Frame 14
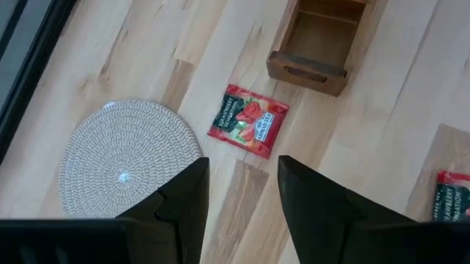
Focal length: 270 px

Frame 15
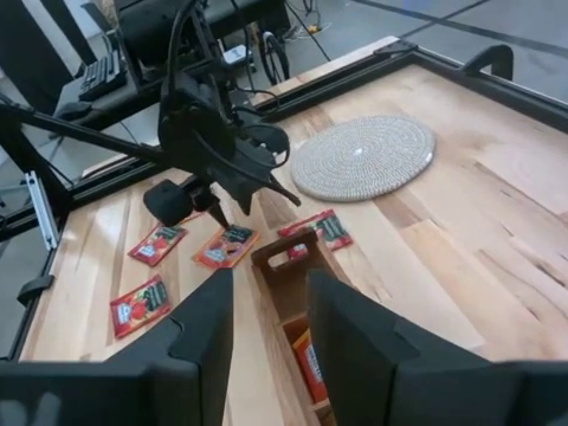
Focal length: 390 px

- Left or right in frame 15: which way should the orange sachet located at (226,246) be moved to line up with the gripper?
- right
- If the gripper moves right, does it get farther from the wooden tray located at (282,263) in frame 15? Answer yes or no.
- no
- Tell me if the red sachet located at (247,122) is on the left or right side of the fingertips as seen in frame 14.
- right
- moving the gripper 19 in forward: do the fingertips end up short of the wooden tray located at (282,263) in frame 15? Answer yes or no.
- no
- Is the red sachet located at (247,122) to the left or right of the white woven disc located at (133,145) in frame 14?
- right
